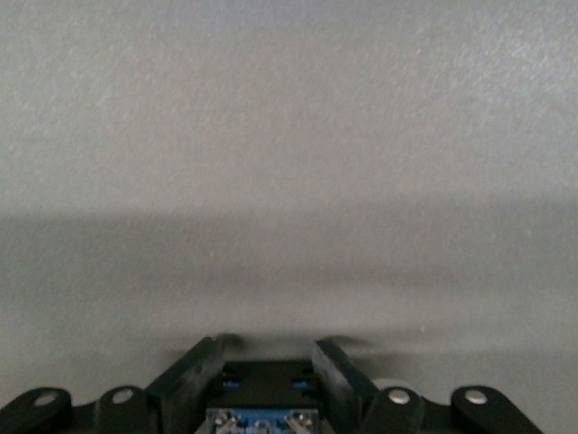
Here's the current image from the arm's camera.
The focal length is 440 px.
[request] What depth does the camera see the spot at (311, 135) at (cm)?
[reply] 14.4 centimeters
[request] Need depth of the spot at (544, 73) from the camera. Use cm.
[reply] 13.9 centimeters
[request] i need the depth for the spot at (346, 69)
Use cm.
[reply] 14.1 centimeters
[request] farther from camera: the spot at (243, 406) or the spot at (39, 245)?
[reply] the spot at (39, 245)
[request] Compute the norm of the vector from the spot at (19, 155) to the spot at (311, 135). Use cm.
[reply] 10.0 centimeters
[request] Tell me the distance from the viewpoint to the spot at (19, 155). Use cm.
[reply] 14.8 centimeters
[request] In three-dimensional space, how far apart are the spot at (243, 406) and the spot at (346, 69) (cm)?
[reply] 10.9 centimeters
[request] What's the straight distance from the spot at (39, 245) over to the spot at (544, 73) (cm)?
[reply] 18.0 centimeters
